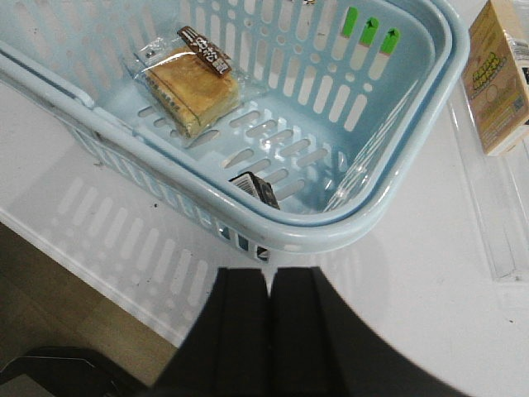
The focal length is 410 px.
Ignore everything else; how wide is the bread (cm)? About 6.3 centimetres
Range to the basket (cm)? About 37.0 centimetres
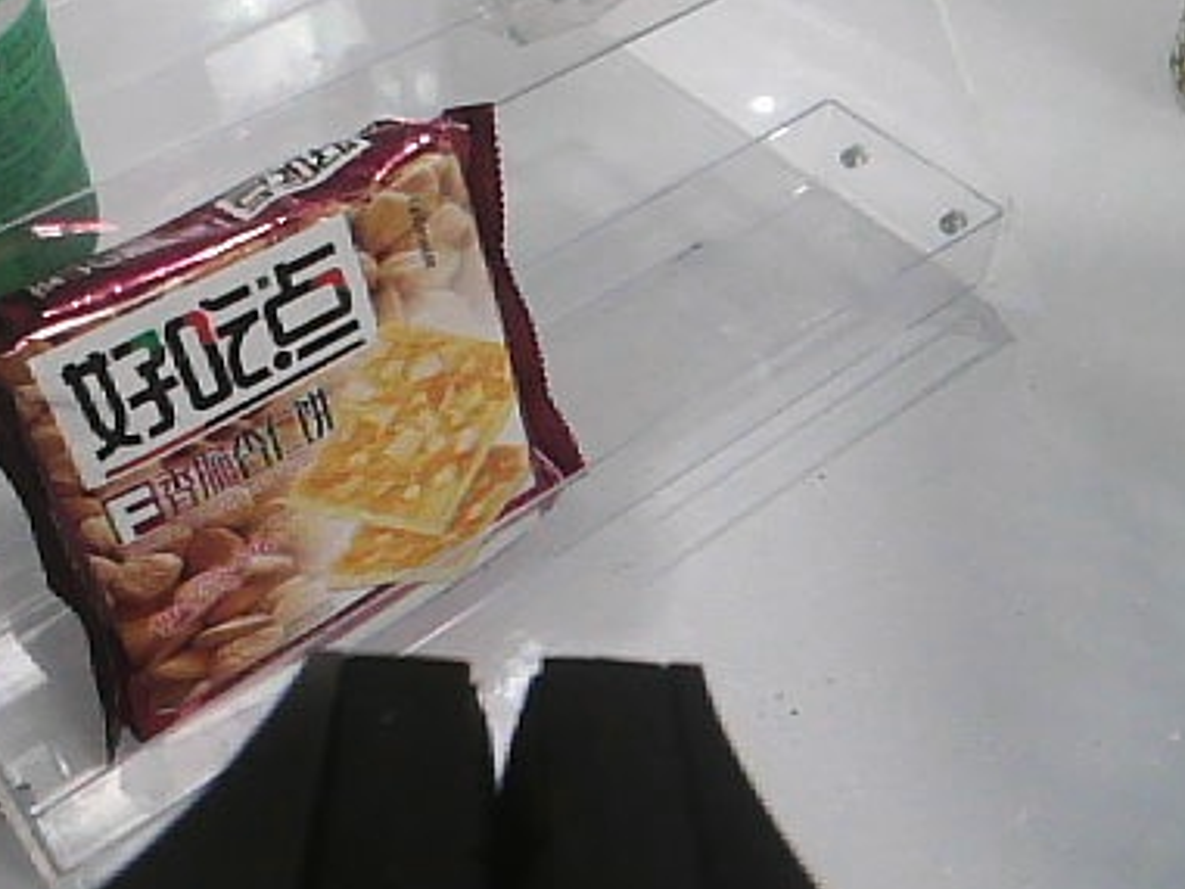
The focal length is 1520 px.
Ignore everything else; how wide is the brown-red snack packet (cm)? About 13.7 centimetres
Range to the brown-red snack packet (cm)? About 35.9 centimetres
